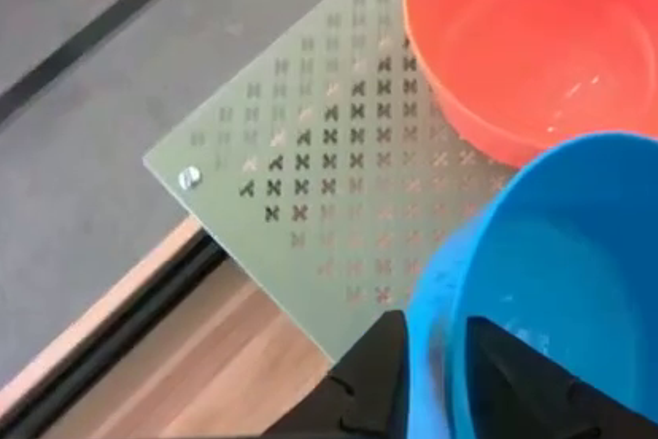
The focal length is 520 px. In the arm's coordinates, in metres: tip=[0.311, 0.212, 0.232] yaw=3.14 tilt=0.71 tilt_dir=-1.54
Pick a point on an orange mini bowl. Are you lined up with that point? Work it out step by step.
Orange mini bowl: at (572, 45)
Where the gripper would land if lowered straight down: (442, 338)
Gap right in the image ≈ 0.066 m
Gap up in the image ≈ 0.142 m
Image right, in the arm's axes = (cos(yaw), sin(yaw)) = (cos(3.14), sin(3.14)) = (-1.000, 0.002)
Image up, in the arm's axes = (-sin(yaw), cos(yaw)) = (-0.002, -1.000)
Move = gap right · image right + gap up · image up = 0.066 · (-1.000, 0.002) + 0.142 · (-0.002, -1.000) = (-0.066, -0.142) m
New position = tip + move = (0.311, 0.212) + (-0.066, -0.142) = (0.245, 0.070) m
Distance to move = √((-0.066)² + (-0.142)²) = 0.157 m
Lined up (within 0.02 m)? 0.157 ≥ 0.02, so no
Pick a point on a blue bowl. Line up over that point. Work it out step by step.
Blue bowl: at (607, 258)
Where the gripper would land if lowered straight down: (442, 338)
Gap right in the image ≈ 0.053 m
Gap up in the image ≈ 0.031 m
Image right, in the arm's axes = (cos(yaw), sin(yaw)) = (cos(3.14), sin(3.14)) = (-1.000, 0.002)
Image up, in the arm's axes = (-sin(yaw), cos(yaw)) = (-0.002, -1.000)
Move = gap right · image right + gap up · image up = 0.053 · (-1.000, 0.002) + 0.031 · (-0.002, -1.000) = (-0.053, -0.031) m
New position = tip + move = (0.311, 0.212) + (-0.053, -0.031) = (0.258, 0.181) m
Distance to move = √((-0.053)² + (-0.031)²) = 0.061 m
Lined up before moving (within 0.02 m)? 0.061 ≥ 0.02, so no
